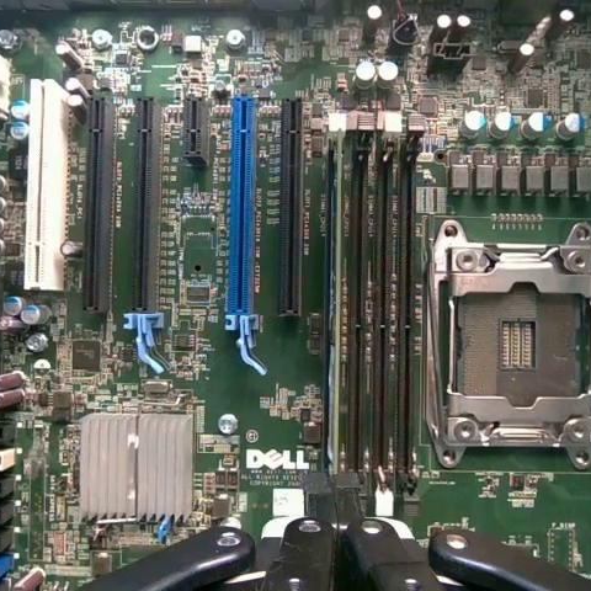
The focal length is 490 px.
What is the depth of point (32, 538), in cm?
20.6
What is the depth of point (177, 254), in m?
0.209
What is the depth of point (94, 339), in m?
0.208
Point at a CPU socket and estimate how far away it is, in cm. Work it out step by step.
Pixel: (517, 339)
Opposite edges: (518, 245), (518, 446)
Apparent size = 446 − 245 = 201 px
Actual size ≈ 8.4 cm
Distance from the camera = focal length × actual size ÷ apparent size = 490 × 8.4 ÷ 201 = 20.5 cm
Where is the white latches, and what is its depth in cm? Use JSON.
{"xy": [339, 120], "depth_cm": 19.0}
